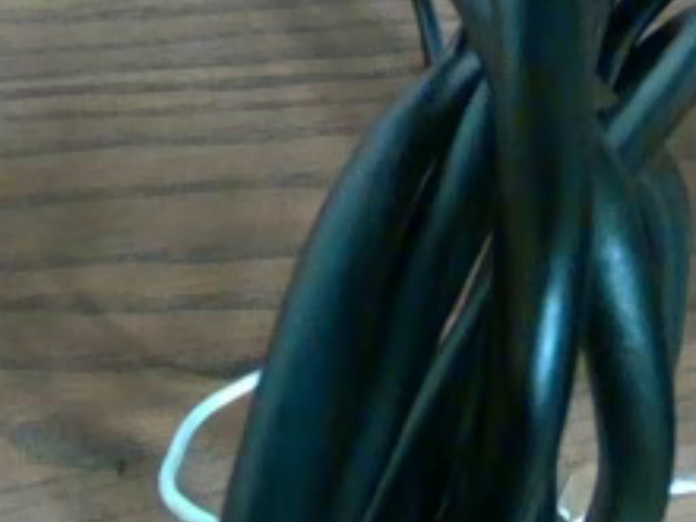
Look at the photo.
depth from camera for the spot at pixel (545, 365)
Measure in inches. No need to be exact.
3 in

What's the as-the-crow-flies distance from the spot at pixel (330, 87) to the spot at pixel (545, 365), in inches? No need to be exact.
8 in

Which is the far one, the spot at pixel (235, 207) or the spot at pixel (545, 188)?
the spot at pixel (235, 207)

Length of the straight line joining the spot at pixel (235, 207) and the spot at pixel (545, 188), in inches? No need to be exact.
7 in

